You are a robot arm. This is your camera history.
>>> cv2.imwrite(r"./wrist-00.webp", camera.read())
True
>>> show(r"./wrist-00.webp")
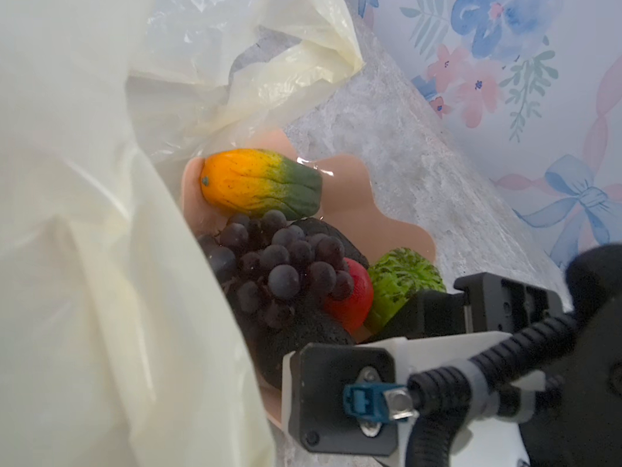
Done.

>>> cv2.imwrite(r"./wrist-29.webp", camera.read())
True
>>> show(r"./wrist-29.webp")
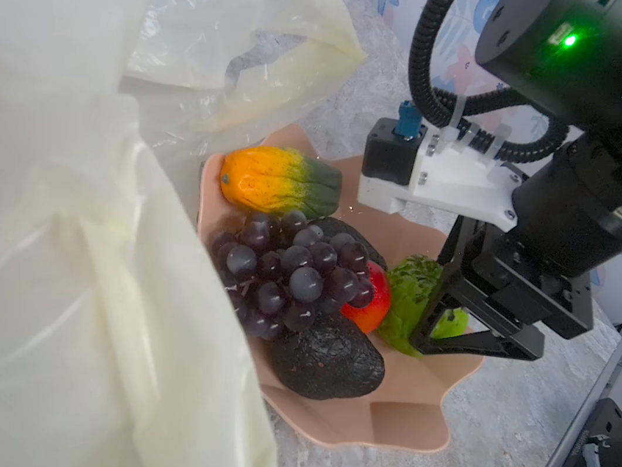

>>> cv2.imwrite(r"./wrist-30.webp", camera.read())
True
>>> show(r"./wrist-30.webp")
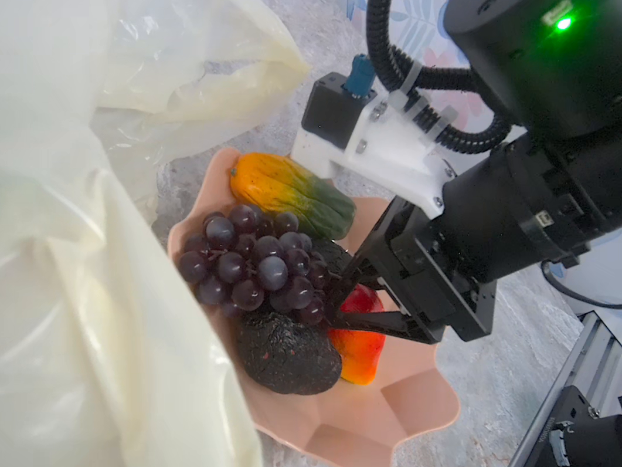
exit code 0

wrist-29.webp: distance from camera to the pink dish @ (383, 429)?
10.5 inches

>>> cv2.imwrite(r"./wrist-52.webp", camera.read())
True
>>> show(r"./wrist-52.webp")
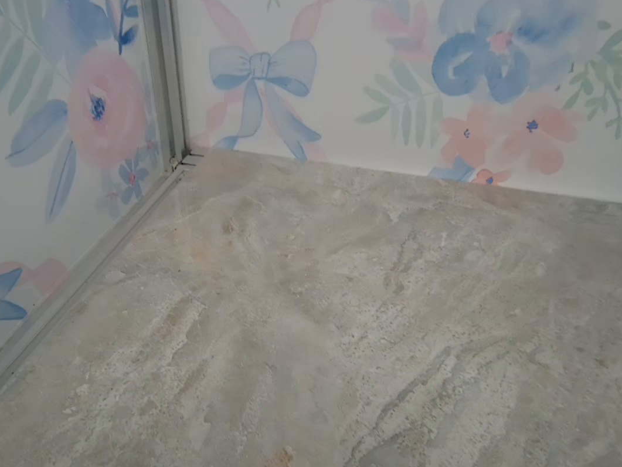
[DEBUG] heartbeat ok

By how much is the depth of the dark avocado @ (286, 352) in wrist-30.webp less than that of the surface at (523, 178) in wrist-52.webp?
11.6 inches

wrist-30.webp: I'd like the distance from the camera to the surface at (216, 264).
9.7 inches

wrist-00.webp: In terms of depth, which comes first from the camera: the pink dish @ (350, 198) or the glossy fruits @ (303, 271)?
The glossy fruits

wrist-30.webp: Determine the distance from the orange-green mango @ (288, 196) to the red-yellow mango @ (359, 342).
4.6 inches

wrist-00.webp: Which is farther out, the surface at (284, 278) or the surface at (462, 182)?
The surface at (462, 182)

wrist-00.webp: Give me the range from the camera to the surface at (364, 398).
4.8 inches

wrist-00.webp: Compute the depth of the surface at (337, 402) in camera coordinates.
5.0 inches

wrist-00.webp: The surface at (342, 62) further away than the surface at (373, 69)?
No

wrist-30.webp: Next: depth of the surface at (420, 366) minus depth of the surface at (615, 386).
-10.5 inches

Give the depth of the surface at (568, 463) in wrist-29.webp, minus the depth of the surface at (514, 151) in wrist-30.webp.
8.3 inches

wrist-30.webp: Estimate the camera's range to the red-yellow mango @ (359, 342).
11.7 inches

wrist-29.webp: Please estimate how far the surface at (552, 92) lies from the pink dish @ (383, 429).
8.0 inches

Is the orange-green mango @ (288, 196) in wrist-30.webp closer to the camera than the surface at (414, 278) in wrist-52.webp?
Yes

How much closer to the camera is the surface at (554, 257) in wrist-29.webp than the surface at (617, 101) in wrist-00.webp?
16.0 inches

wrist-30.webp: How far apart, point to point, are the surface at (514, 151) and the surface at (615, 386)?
22.0 inches

